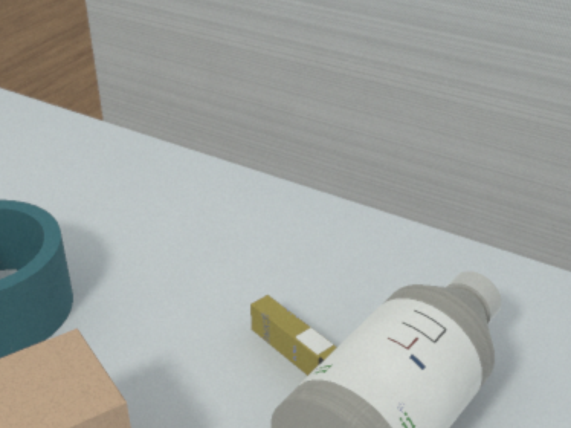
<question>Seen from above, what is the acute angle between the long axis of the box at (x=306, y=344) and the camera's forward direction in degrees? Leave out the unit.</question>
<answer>40</answer>
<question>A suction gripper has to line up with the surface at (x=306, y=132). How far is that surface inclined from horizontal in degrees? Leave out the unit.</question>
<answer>90</answer>
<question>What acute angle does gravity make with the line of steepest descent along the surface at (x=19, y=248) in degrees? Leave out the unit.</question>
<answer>0</answer>
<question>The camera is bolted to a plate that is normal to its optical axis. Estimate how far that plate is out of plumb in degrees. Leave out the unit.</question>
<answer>35</answer>
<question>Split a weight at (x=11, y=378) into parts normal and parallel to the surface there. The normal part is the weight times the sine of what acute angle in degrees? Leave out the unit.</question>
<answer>90</answer>
